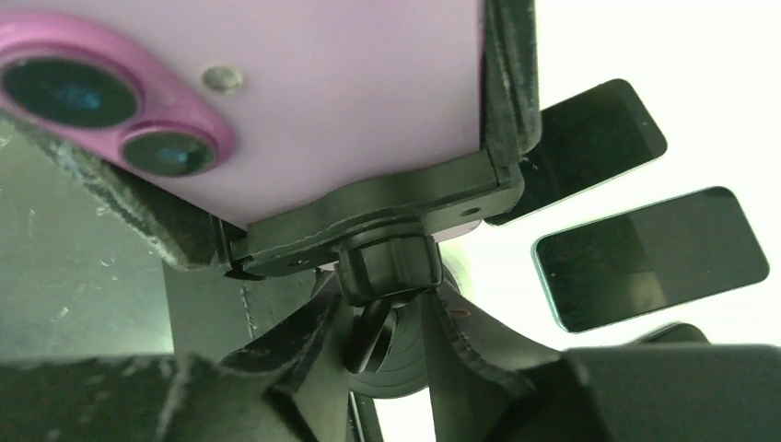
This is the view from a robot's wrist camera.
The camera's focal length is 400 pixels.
To centre the purple phone at (259, 101) by trimming the frame, which side should I trim, left or right? -> right
Split the photo with one vertical cut so the purple phone at (259, 101) and the black phone at (668, 253) land in different parts: is the purple phone at (259, 101) in the left or right part? -> left
If the black phone at (668, 253) slid straight toward the gripper, which way would it move across this image, right or left? -> left
If a sonar at the camera pinged, whose echo would come back first, the black phone at (668, 253) or the purple phone at (259, 101)? -> the purple phone
